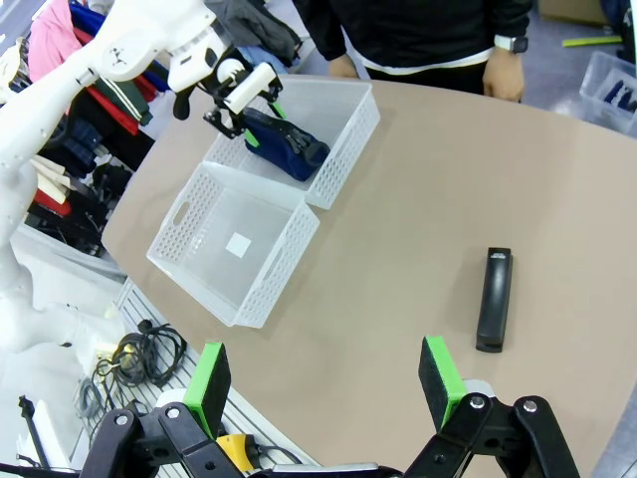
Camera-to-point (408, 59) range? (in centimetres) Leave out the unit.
62.6

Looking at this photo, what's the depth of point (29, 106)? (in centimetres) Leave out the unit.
40.4

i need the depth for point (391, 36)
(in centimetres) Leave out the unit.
59.2

